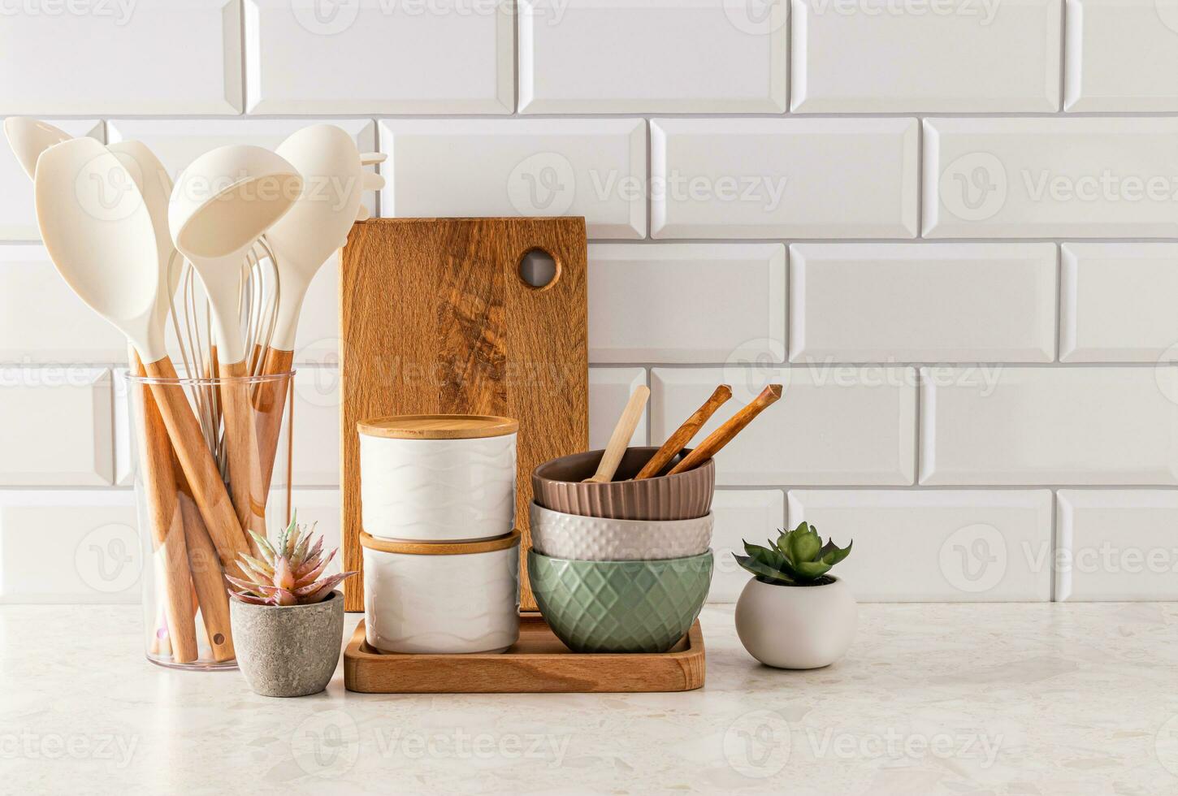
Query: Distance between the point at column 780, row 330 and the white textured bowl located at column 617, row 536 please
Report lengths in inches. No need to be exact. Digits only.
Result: 11
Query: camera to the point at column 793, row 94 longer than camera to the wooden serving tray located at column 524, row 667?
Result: Yes
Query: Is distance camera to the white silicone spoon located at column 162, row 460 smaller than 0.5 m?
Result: No
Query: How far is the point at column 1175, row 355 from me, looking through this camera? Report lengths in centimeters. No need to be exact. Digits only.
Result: 121
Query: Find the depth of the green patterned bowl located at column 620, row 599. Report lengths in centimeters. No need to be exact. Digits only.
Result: 100
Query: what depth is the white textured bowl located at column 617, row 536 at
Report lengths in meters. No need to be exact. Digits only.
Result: 0.99
